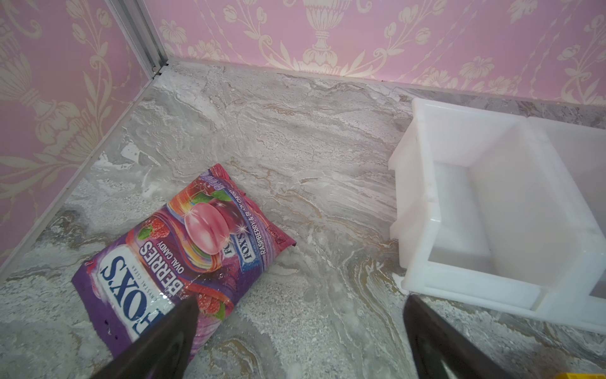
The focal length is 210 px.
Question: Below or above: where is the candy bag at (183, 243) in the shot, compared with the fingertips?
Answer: The candy bag at (183, 243) appears above the fingertips in the shot.

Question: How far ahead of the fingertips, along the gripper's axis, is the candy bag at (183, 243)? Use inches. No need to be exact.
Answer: Counting only the direction the gripper points, the candy bag at (183, 243) is ahead of the jaw tips by 3 inches.

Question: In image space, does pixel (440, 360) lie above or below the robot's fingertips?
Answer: Pixel (440, 360) appears below the robot's fingertips in the picture.

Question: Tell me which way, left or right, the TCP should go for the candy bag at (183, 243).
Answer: To center on the candy bag at (183, 243), the arm must translate left.

